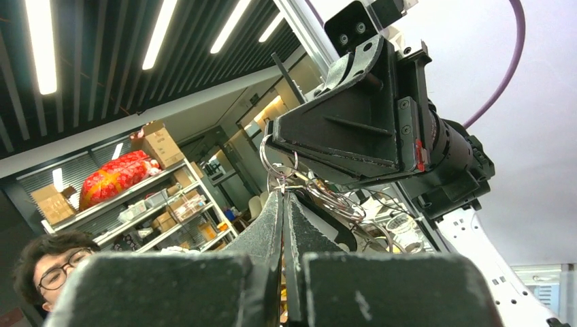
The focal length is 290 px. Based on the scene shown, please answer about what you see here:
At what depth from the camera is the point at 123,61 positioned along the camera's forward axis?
3.06m

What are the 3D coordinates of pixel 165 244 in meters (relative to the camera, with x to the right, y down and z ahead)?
(-1.452, 0.949, 3.467)

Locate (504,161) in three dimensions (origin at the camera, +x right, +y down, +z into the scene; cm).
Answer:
(42.7, -0.5, 57.1)

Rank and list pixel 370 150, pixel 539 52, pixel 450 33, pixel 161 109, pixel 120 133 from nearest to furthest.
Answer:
pixel 370 150 < pixel 539 52 < pixel 450 33 < pixel 120 133 < pixel 161 109

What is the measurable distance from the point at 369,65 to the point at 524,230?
2.112 feet

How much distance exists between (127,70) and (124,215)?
5.314 feet

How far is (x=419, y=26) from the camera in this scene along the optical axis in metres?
0.55

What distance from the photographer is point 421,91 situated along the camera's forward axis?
19.7cm

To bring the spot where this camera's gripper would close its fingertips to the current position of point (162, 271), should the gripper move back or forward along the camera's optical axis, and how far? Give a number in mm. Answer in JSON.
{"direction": "back", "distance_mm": 116}

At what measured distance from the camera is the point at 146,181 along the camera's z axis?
348.2cm

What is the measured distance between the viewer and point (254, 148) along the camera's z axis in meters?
5.42

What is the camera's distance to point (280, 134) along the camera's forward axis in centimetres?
14.5

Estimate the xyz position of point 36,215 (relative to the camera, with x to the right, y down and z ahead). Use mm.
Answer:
(-2752, 563, 3184)

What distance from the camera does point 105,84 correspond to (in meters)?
3.22

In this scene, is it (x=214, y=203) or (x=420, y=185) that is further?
(x=214, y=203)

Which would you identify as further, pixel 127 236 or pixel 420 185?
pixel 127 236

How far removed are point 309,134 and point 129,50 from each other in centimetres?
344.7

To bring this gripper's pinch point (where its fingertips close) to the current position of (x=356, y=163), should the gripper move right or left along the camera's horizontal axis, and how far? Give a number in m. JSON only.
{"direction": "right", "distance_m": 0.042}

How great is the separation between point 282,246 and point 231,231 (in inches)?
152.70

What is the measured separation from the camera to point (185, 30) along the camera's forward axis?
10.453ft

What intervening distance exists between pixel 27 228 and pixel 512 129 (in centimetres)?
431.1

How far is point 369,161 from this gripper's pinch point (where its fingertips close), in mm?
55

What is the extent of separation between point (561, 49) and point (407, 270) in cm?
61.6

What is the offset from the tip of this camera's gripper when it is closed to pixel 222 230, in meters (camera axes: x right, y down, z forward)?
(-0.827, 0.835, 3.621)

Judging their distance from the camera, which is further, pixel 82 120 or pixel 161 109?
pixel 161 109

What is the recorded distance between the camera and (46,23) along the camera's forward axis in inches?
79.15

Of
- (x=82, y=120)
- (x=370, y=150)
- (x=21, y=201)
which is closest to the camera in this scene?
(x=370, y=150)
